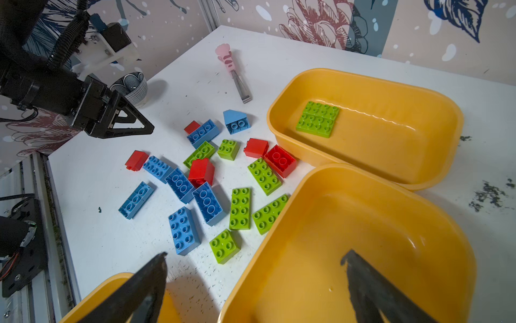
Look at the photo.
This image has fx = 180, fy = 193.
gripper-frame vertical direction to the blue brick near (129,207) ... down
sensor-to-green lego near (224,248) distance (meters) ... 0.259
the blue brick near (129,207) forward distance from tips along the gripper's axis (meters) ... 0.215
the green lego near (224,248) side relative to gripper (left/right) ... left
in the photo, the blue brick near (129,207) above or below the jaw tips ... above
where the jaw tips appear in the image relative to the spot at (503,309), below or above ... above
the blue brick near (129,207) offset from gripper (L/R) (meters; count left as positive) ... 0.244
